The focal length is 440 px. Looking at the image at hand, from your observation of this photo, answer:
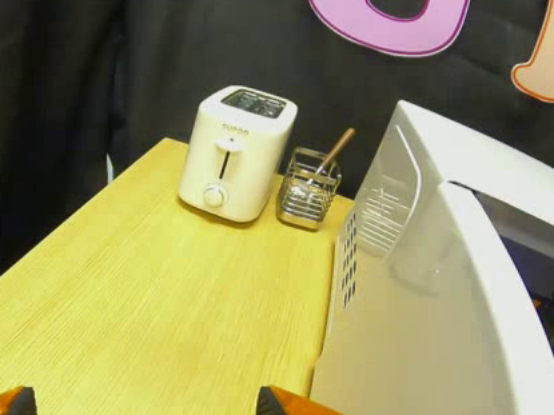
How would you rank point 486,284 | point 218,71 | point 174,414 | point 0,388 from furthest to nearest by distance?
point 218,71 → point 174,414 → point 0,388 → point 486,284

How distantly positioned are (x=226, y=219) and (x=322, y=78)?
1.174ft

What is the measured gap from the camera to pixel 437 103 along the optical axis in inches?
27.72

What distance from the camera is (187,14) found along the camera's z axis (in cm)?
68.8

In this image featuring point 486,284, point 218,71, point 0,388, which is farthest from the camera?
point 218,71

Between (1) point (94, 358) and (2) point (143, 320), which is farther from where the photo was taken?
(2) point (143, 320)

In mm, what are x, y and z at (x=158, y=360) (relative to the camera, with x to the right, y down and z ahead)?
(-98, 155, 344)

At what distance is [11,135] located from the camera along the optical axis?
471 millimetres

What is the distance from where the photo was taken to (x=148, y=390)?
313mm

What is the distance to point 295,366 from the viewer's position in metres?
0.398

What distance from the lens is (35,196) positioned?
647mm

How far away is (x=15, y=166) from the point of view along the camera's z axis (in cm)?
52.7

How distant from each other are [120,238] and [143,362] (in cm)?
19.1

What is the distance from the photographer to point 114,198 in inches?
21.30

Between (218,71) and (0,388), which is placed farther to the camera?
(218,71)

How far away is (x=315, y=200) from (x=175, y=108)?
0.346 meters

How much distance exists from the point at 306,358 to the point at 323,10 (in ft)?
2.038

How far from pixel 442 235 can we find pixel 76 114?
67.0 centimetres

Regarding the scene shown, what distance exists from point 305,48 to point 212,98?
0.252m

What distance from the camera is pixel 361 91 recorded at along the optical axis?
73.5 centimetres

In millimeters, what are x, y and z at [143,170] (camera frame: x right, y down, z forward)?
(-205, -67, 634)

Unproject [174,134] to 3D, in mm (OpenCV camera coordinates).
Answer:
(-194, -162, 793)

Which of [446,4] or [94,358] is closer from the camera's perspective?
[94,358]
